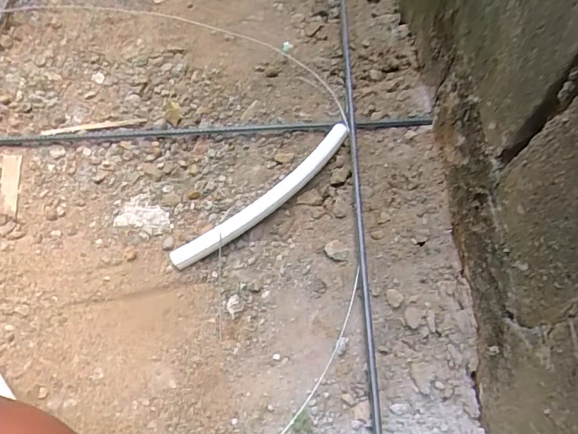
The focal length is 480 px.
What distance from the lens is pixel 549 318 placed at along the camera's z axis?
0.434 metres

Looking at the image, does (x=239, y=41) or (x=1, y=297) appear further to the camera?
(x=239, y=41)

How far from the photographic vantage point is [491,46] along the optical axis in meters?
0.557

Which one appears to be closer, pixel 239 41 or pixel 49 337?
pixel 49 337

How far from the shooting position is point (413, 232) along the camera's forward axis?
26.01 inches

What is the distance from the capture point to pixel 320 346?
0.587 metres

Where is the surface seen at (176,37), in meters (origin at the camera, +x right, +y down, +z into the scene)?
(-0.203, -0.322, 0.860)

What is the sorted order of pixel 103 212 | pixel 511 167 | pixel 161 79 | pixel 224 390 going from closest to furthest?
pixel 511 167
pixel 224 390
pixel 103 212
pixel 161 79

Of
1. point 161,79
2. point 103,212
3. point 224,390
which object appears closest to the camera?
point 224,390

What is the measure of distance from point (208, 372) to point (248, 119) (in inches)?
15.45

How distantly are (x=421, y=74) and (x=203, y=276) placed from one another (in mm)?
490

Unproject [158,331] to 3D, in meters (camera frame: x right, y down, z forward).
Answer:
(-0.163, 0.142, 0.596)

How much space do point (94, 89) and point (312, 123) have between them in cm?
37.1

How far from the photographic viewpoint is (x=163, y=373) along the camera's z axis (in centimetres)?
57.0

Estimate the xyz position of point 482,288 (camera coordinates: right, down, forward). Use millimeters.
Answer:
(228, 85, 563)

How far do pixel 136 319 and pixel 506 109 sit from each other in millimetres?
502

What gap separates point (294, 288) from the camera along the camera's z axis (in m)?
0.624

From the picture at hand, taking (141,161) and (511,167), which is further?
(141,161)

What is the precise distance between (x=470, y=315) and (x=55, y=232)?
558mm

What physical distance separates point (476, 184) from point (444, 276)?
0.430 feet

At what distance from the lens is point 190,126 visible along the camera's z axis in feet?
2.483

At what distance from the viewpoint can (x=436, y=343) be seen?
595mm

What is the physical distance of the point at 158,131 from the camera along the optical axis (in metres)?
0.745
